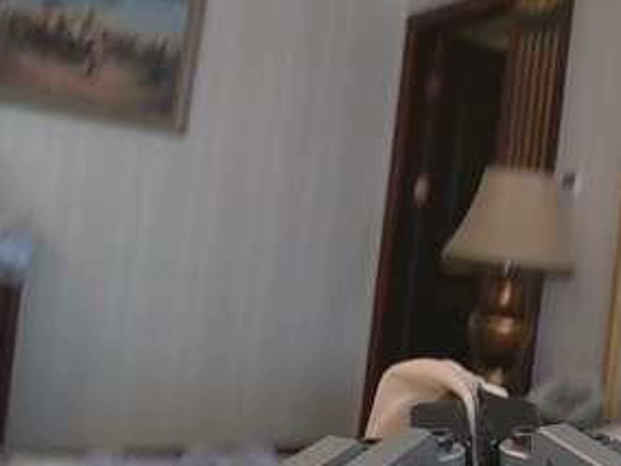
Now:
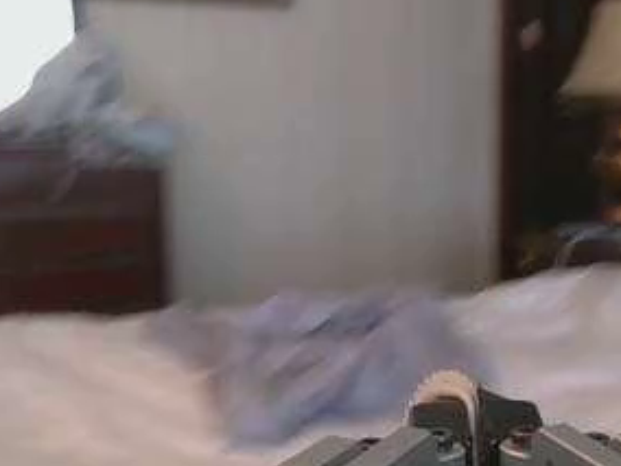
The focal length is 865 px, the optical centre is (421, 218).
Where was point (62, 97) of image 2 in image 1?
out of view
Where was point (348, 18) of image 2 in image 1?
[240, 153]
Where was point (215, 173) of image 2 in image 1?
[76, 295]
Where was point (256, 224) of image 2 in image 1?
[114, 352]
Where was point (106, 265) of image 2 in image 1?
out of view
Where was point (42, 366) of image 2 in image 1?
out of view
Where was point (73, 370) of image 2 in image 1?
out of view
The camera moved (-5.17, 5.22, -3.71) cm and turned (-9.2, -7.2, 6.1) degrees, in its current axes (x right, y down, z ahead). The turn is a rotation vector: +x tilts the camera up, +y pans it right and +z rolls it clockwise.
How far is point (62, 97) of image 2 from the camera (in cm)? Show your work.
In image 1: out of view, so can't triangulate
Depth by eye ≈ 282.6 cm
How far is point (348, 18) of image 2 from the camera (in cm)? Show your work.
In image 1: (240, 153)
Lens distortion: small
With the camera's turn undone = (240, 153) rotated by (9.2, 7.2, -6.1) degrees = (335, 27)
Shift in x = 335 - 348 = -13 px
Pixels from centre = 335 - 421 = -86 px
Depth = (focal length × move right - pixels from centre × move ahead) / shift = (865 × (-5.17) - (-86) × (-3.71)) / (-13) = (-4472.05 - 319.06) / (-13) = -4791.11 / (-13) = 368.5 cm
